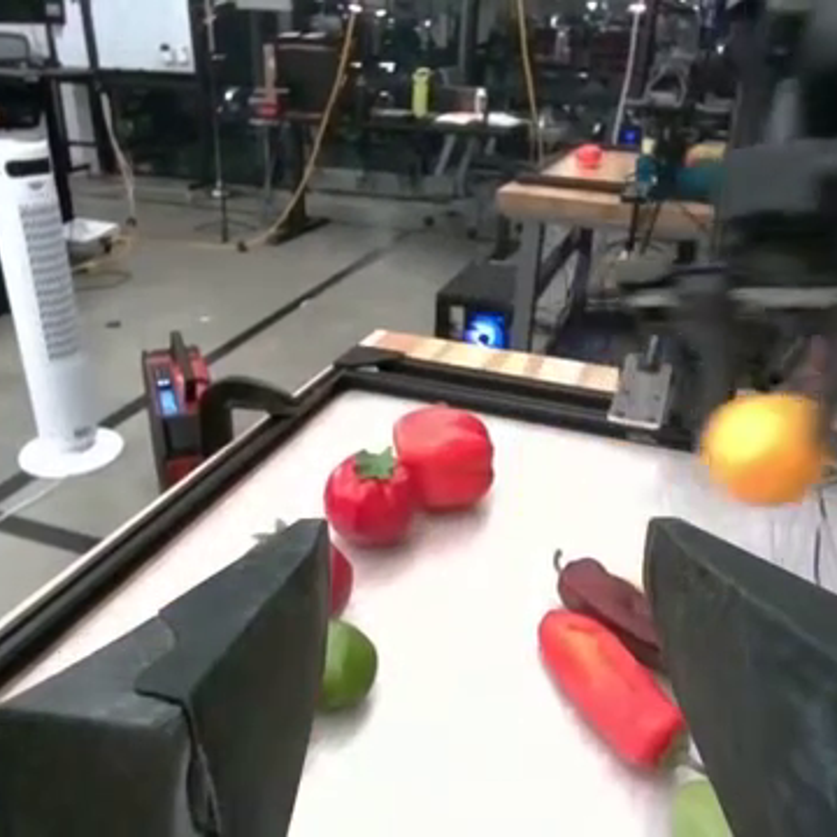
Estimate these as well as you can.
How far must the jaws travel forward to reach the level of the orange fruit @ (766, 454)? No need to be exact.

roughly 21 centimetres

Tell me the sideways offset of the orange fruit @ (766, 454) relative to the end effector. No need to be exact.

right by 14 centimetres

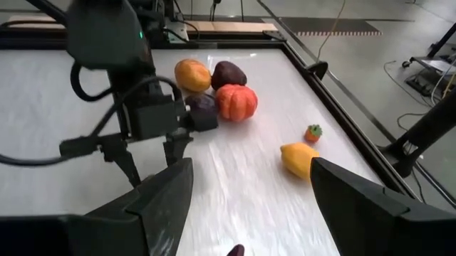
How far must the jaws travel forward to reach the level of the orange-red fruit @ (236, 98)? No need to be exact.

roughly 33 centimetres

